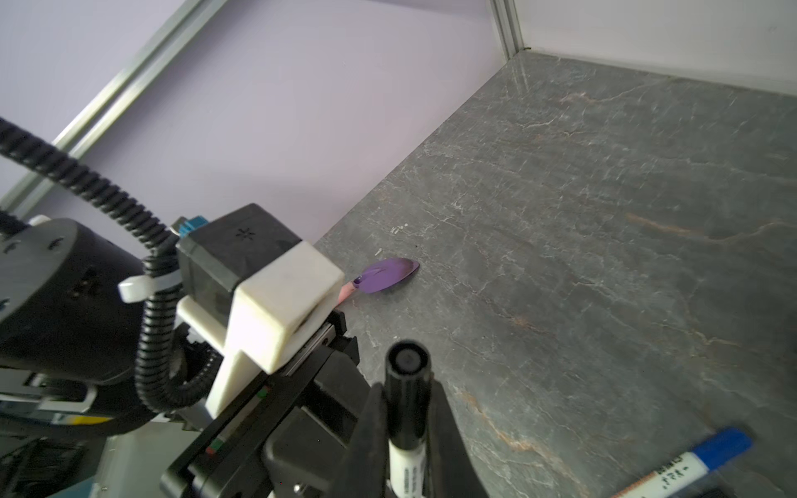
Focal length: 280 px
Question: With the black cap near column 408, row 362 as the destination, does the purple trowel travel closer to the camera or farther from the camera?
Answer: Closer

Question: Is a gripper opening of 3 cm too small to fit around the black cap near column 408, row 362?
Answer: No

